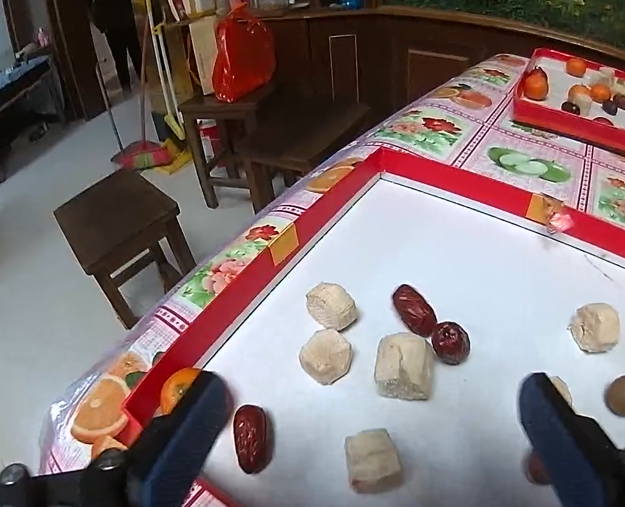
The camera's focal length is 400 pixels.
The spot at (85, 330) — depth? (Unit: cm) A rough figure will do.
109
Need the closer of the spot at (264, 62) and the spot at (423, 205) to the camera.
spot at (423, 205)
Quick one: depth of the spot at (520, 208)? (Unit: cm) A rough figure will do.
23
